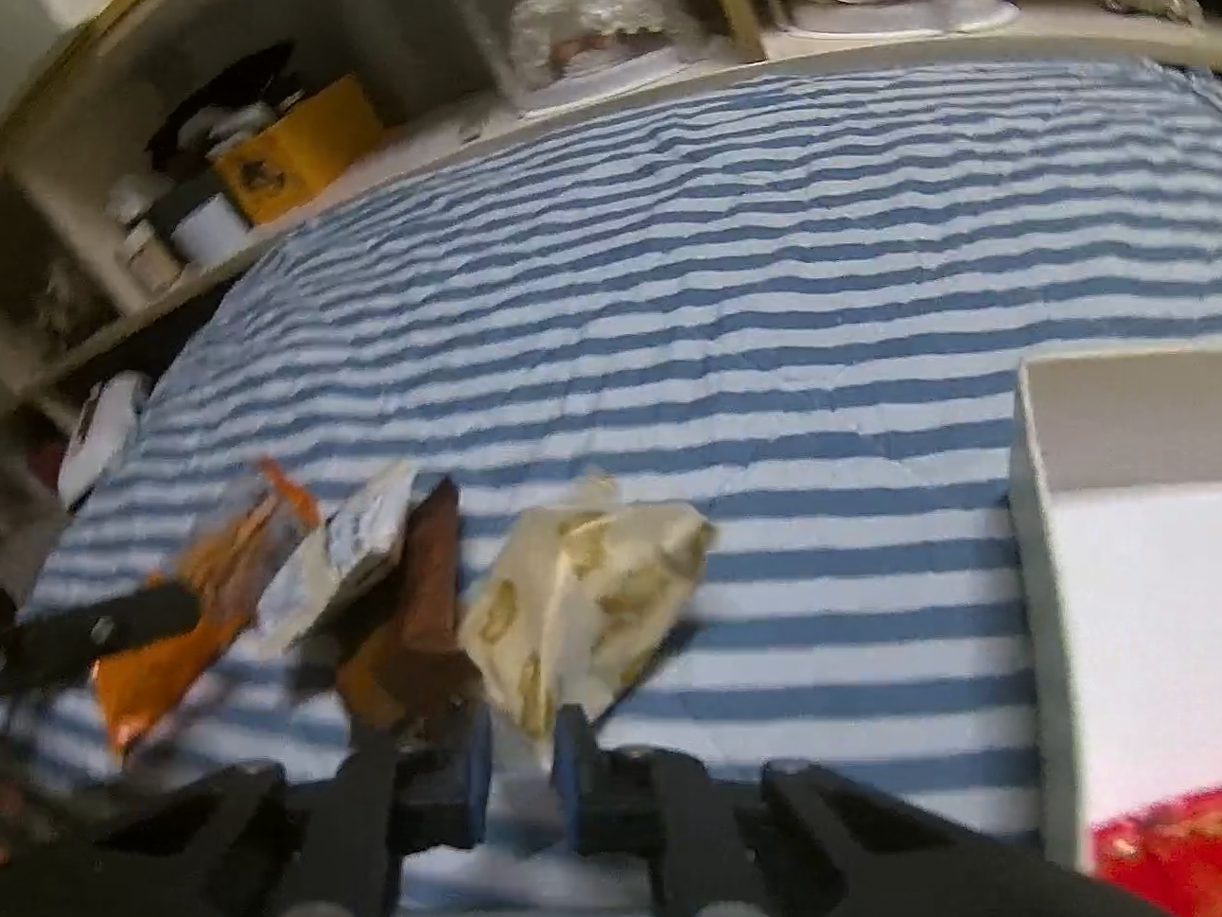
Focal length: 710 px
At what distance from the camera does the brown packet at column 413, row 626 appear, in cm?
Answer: Roughly 20.5 centimetres from the viewpoint.
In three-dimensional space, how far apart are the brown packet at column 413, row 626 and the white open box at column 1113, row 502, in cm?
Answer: Best guess: 21.7 centimetres.
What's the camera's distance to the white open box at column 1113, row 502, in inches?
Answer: It's roughly 6.1 inches from the lens.
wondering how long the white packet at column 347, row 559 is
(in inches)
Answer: It comes to about 2.9 inches.
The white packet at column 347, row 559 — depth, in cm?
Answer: It's 20.7 centimetres away.
